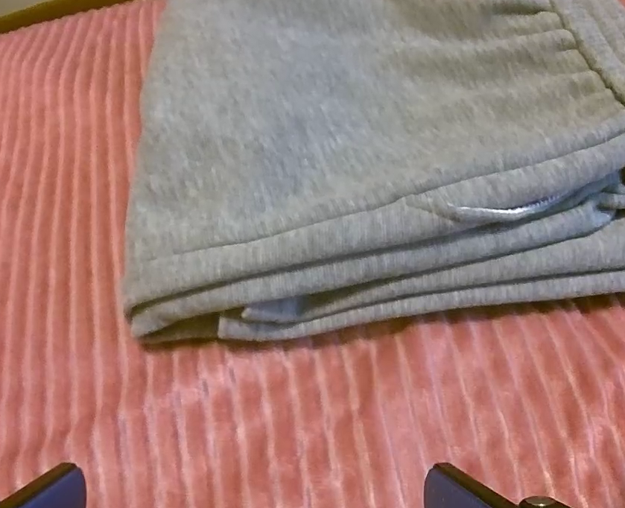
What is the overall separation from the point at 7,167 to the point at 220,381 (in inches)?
9.25

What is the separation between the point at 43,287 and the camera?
0.910ft

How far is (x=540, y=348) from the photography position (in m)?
0.241

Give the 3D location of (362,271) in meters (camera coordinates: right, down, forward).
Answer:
(0.020, 0.007, 0.226)

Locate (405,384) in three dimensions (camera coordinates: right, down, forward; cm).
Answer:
(4.1, 5.5, 23.5)

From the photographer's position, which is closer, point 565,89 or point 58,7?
point 565,89

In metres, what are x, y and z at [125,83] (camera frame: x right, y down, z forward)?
(-0.135, -0.130, 0.389)

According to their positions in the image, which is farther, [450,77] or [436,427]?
[450,77]

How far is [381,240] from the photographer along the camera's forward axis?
0.728 feet

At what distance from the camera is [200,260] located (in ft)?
0.751

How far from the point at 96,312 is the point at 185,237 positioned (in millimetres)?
72

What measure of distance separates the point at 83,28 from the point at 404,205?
1.287ft

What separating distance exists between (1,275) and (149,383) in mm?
123

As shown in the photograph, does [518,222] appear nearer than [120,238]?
Yes

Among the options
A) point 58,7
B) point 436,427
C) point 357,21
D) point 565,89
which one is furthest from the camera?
point 58,7

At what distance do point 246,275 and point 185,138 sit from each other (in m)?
0.078

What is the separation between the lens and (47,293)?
27.6cm

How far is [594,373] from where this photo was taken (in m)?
0.229

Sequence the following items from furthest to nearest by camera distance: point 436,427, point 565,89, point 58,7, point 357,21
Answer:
1. point 58,7
2. point 357,21
3. point 565,89
4. point 436,427

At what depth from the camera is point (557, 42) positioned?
0.939ft

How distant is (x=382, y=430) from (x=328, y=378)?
3.4 cm

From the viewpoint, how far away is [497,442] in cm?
21.7

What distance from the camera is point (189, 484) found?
21.1cm
